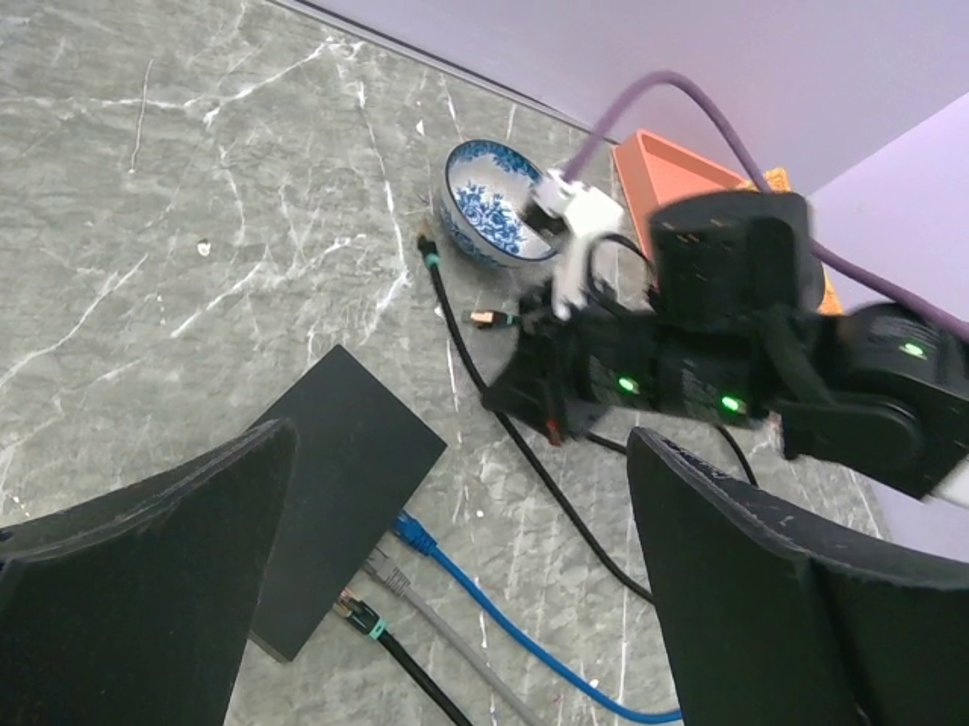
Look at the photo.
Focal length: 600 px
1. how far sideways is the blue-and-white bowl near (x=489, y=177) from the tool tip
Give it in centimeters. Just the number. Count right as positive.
0.7
